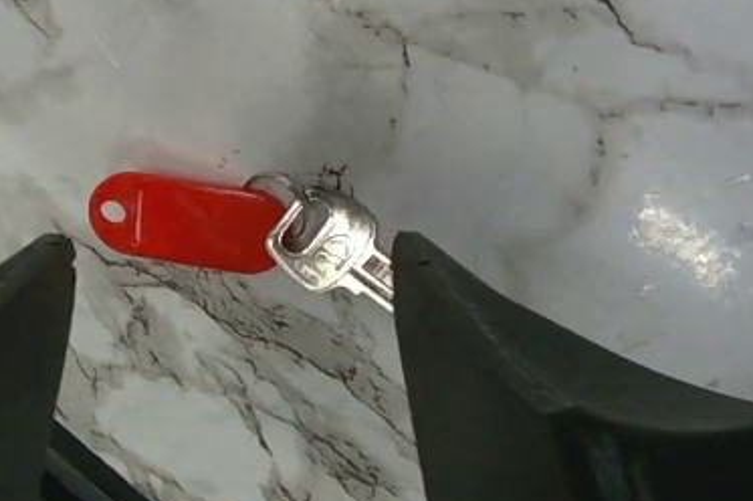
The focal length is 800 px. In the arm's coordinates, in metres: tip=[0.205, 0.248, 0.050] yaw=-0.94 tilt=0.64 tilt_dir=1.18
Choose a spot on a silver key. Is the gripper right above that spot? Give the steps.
Silver key: pixel (321, 241)
Where the gripper would land: (294, 181)
Gap right in the image ≈ 0.008 m
Gap up in the image ≈ -0.011 m
Image right, in the arm's axes = (cos(yaw), sin(yaw)) = (cos(-0.94), sin(-0.94)) = (0.590, -0.808)
Image up, in the arm's axes = (-sin(yaw), cos(yaw)) = (0.808, 0.590)
Move = gap right * image right + gap up * image up = 0.008 * (0.590, -0.808) + (-0.011) * (0.808, 0.590) = (-0.004, -0.013) m
New position = tip + move = (0.205, 0.248) + (-0.004, -0.013) = (0.201, 0.235) m
Length of the move = sqrt((-0.004)^2 + (-0.013)^2) = 0.014 m
Lined up (within 0.02 m)? 0.014 < 0.02, so yes
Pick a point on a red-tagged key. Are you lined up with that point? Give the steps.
Red-tagged key: pixel (156, 217)
Where the gripper would land: (294, 181)
Gap right in the image ≈ -0.031 m
Gap up in the image ≈ -0.008 m
Image right, in the arm's axes = (cos(yaw), sin(yaw)) = (cos(-0.94), sin(-0.94)) = (0.590, -0.808)
Image up, in the arm's axes = (-sin(yaw), cos(yaw)) = (0.808, 0.590)
Move = gap right * image right + gap up * image up = -0.031 * (0.590, -0.808) + (-0.008) * (0.808, 0.590) = (-0.025, 0.020) m
New position = tip + move = (0.205, 0.248) + (-0.025, 0.020) = (0.180, 0.268) m
Length of the move = sqrt((-0.025)^2 + 0.020^2) = 0.032 m
Lined up (within 0.02 m)? 0.032 >= 0.02, so no
